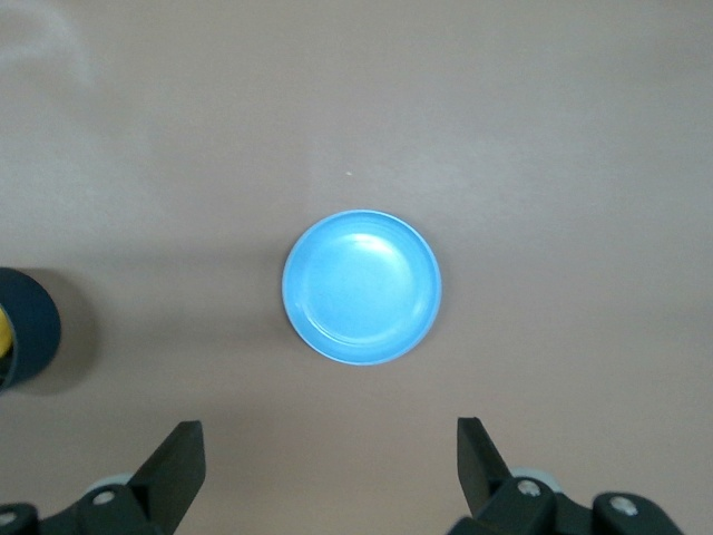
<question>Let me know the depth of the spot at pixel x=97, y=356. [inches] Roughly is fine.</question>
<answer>roughly 23 in</answer>
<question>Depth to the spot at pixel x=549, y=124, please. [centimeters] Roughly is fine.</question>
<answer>roughly 54 cm</answer>
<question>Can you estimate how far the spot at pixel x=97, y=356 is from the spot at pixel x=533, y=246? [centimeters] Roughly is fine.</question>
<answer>roughly 60 cm</answer>
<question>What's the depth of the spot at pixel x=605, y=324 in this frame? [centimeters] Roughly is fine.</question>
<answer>roughly 57 cm</answer>
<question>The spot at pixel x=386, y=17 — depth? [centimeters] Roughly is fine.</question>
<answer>roughly 52 cm</answer>
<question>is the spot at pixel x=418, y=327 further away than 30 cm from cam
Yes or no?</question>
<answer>yes</answer>
